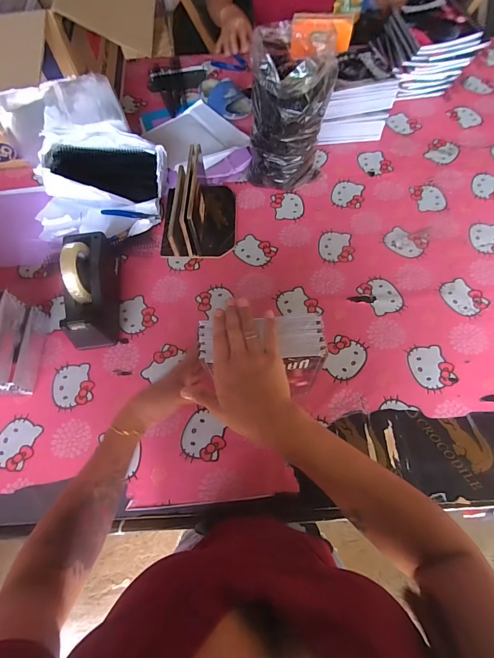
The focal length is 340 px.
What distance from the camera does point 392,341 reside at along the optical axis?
2.088 ft

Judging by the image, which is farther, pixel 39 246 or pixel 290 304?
pixel 39 246

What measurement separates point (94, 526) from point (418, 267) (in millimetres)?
715

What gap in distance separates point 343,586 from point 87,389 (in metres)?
0.52

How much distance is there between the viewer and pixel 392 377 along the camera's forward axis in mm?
606

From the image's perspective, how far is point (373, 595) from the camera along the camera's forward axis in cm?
25.8

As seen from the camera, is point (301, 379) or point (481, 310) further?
point (481, 310)

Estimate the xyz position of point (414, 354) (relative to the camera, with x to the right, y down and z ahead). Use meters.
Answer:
(0.308, 0.047, 0.625)

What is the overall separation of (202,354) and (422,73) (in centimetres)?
98.8

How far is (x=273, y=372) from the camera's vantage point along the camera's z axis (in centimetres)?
38.1

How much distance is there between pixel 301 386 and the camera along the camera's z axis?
20.67 inches

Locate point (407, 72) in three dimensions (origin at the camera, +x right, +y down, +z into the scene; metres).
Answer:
(0.419, -0.673, 0.886)

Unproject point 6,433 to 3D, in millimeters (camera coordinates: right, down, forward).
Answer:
(-418, 183, 588)

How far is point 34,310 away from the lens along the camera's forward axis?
2.101ft

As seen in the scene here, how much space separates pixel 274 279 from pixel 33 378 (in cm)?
49.3

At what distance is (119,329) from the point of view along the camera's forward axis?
65.9cm

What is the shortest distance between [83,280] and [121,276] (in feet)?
0.27

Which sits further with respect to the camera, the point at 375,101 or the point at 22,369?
the point at 375,101

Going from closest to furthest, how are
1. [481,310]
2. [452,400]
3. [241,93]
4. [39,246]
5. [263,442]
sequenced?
[263,442] < [452,400] < [481,310] < [39,246] < [241,93]

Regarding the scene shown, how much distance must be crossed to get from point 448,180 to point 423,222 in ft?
0.53

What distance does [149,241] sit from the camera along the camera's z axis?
2.487 ft

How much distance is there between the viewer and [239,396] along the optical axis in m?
0.37

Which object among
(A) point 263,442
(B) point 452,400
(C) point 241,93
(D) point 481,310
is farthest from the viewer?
(C) point 241,93
